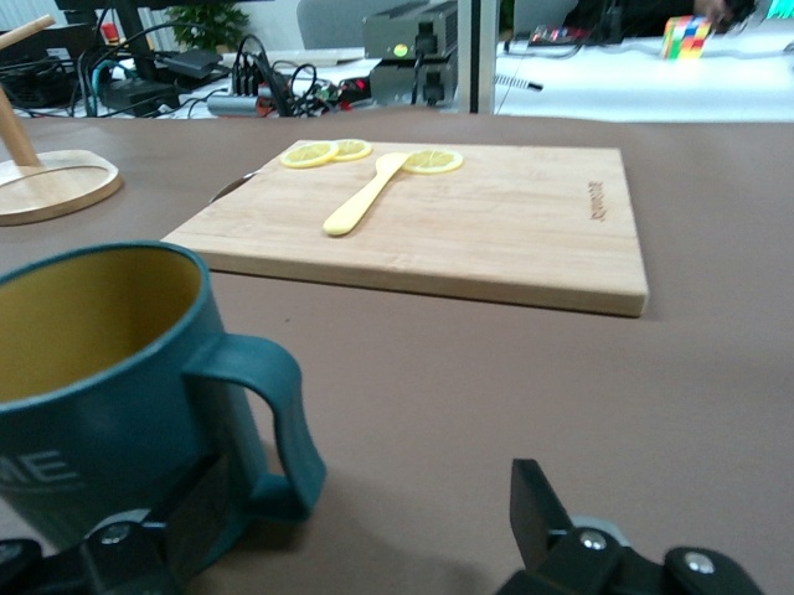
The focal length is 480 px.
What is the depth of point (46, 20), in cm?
50.0
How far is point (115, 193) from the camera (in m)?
0.489
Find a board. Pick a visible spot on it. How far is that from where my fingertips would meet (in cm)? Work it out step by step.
Where the fingertips would meet: pixel (370, 484), depth ≈ 16.4 cm
Board: pixel (496, 210), depth ≈ 35.8 cm
Ahead = object depth − fingertip depth = 35.8 − 16.4 = 19.4 cm
Right of the fingertips ≈ 8.2 cm
Down from the fingertips ≈ -13.1 cm
Total distance = √(ahead² + right² + down²) = √(19.4² + 8.2² + (-13.1)²) = 24.8 cm
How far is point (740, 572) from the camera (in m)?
0.094
